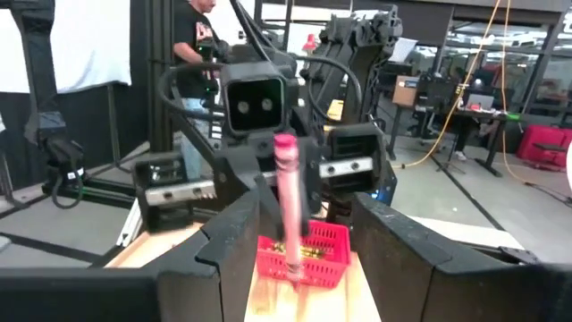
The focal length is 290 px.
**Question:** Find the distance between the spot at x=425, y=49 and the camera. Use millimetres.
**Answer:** Close to 3742 millimetres.

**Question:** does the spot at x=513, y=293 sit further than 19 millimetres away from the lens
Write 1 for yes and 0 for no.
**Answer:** 1

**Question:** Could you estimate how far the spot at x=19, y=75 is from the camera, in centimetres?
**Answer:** It's about 190.4 centimetres away.

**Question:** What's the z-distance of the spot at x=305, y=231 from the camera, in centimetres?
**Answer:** Looks like 14.2 centimetres.

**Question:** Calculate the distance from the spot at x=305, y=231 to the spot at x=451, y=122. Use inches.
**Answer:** About 170.9 inches.

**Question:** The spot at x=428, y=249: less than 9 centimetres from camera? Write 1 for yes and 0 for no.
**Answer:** 1

